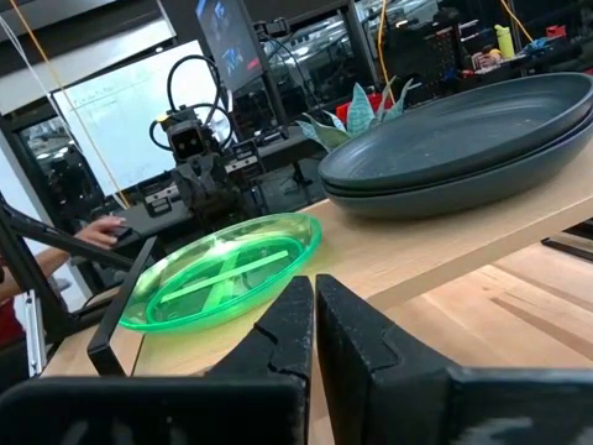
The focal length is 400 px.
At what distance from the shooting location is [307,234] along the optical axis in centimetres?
30.9

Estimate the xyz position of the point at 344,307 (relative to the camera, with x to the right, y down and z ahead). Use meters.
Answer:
(0.010, 0.018, 0.085)

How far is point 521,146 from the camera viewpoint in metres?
0.233

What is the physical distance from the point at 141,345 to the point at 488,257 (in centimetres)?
21.3

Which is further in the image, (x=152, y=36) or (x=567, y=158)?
(x=152, y=36)

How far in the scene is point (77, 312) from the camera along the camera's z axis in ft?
2.546

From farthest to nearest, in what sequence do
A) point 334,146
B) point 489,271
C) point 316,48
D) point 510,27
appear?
point 316,48 → point 510,27 → point 334,146 → point 489,271

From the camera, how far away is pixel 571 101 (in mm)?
288

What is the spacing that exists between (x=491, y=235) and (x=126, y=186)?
3.327 meters

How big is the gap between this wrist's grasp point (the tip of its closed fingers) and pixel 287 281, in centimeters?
13.6

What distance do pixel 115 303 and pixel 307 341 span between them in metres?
0.197

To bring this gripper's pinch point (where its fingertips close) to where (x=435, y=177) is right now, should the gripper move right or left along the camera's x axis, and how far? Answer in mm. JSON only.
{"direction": "right", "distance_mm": 78}

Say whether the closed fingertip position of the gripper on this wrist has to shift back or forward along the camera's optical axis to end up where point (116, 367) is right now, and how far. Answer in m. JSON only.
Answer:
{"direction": "forward", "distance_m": 0.079}

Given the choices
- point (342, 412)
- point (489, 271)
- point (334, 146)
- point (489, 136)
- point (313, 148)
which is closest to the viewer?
point (342, 412)

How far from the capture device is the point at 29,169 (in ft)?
10.170

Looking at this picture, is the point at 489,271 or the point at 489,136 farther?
the point at 489,271

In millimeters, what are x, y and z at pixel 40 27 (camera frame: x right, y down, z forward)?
(-1913, -1452, 2871)

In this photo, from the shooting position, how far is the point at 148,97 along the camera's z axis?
10.070 feet

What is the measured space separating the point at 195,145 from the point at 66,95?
9.669 feet

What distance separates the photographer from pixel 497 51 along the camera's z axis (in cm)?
272.8

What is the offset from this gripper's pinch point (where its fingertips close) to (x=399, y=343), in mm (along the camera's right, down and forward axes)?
(13, 2, -40)

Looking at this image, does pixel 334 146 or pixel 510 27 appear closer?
pixel 334 146

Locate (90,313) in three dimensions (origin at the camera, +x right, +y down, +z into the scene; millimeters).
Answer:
(-399, 176, 754)

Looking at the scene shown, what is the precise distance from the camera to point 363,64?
3.484 metres

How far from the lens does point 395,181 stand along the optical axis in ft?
0.833

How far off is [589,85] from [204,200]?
0.579 m

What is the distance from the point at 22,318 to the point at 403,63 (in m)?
2.200
